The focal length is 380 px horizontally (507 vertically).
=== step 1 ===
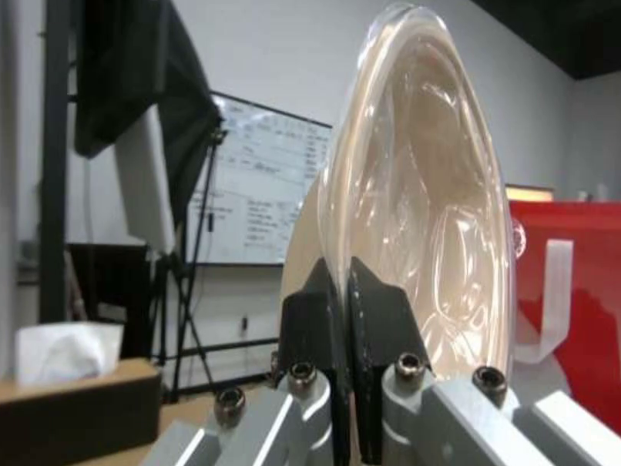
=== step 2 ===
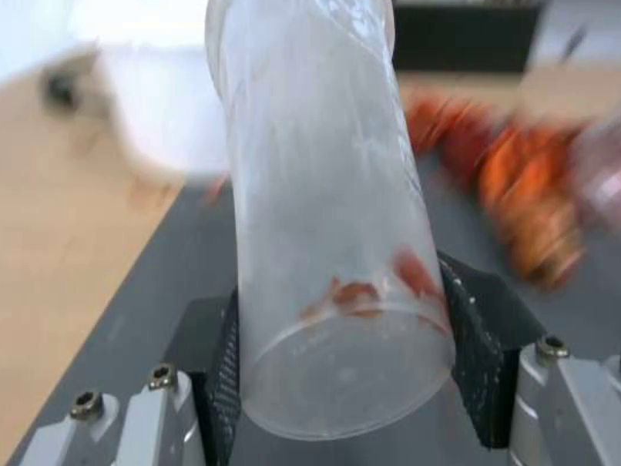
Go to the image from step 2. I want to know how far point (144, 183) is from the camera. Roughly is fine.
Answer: ~1 foot
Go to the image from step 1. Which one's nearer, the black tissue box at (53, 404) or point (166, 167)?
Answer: the black tissue box at (53, 404)
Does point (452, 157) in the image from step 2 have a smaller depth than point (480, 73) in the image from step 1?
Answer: yes
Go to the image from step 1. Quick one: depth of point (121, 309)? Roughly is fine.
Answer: ~7 feet
